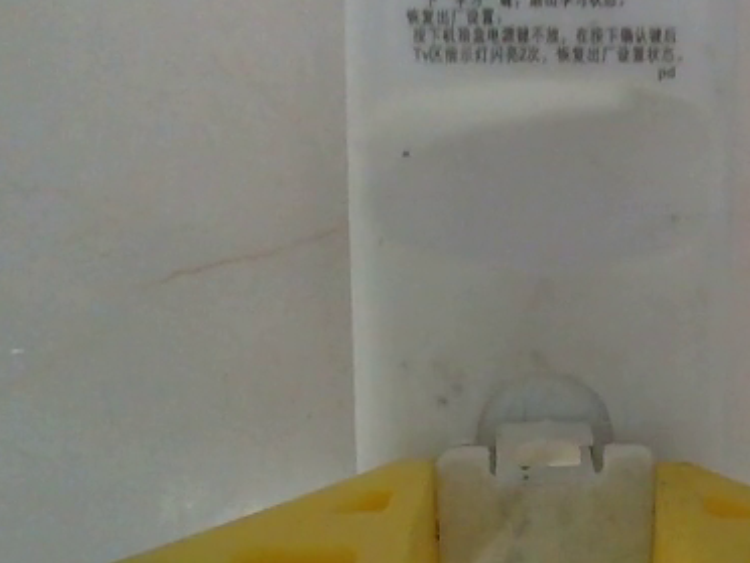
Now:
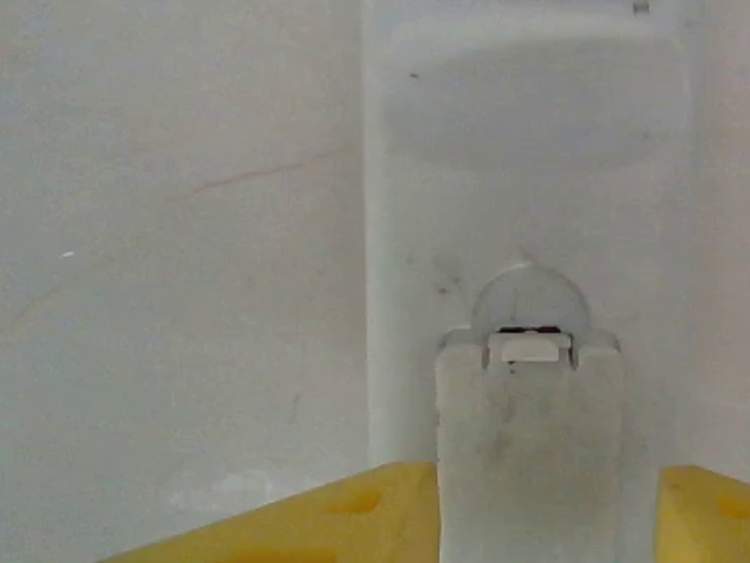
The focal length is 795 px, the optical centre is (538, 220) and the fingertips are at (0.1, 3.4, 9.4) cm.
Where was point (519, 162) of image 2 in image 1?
[528, 250]
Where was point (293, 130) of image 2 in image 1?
[271, 210]
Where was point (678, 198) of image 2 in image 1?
[711, 288]
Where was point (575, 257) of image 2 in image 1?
[594, 357]
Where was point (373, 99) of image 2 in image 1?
[360, 183]
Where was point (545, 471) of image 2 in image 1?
out of view
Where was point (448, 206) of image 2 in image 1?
[448, 303]
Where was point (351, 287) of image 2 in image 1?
[339, 385]
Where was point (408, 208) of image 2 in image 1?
[402, 307]
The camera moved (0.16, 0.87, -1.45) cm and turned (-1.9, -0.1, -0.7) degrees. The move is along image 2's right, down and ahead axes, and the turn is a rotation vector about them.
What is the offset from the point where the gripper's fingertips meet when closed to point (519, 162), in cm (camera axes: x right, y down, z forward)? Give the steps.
Same point in image 1: (528, 250)
Lens distortion: small
Corrected for the turn = (528, 250) rotated by (1.9, 0.1, 0.7) degrees = (529, 224)
Disparity in y = 224 - 162 = 62 px
Pixels from centre = 224 - 220 = 4 px
Depth = (focal length * move down - pixels from centre * move ahead) / disparity = (795 * 0.87 - 4 * (-1.45)) / 62 = (691.65 - (-5.8)) / 62 = 697.45 / 62 = 11.2 cm
Right of the camera = (x - centre x) * depth / focal length = (519 - 538) * 11.2 / 795 = -0.3 cm
Down from the camera = (y - centre y) * depth / focal length = (162 - 220) * 11.2 / 795 = -0.8 cm
Offset = (right, down, depth) - fingertips = (-0.3, -0.8, 11.2) - (0.1, 3.4, 9.4) = (-0.4, -4.2, 1.8) cm
Is that point where the fingertips would close? no
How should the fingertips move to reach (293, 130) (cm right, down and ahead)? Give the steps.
Same point in image 1: (271, 210)
Lens distortion: small
Corrected for the turn = (271, 210) rotated by (1.9, 0.1, 0.7) degrees = (273, 180)
Disparity in y = 180 - 130 = 50 px
Pixels from centre = 180 - 220 = -40 px
Depth = (focal length * move down - pixels from centre * move ahead) / disparity = (795 * 0.87 - (-40) * (-1.45)) / 50 = (691.65 - 58) / 50 = 633.65 / 50 = 12.7 cm
Right of the camera = (x - centre x) * depth / focal length = (293 - 538) * 12.7 / 795 = -3.9 cm
Down from the camera = (y - centre y) * depth / focal length = (130 - 220) * 12.7 / 795 = -1.4 cm
Offset = (right, down, depth) - fingertips = (-3.9, -1.4, 12.7) - (0.1, 3.4, 9.4) = (-4.0, -4.8, 3.3) cm
Is that point where the fingertips would close? no
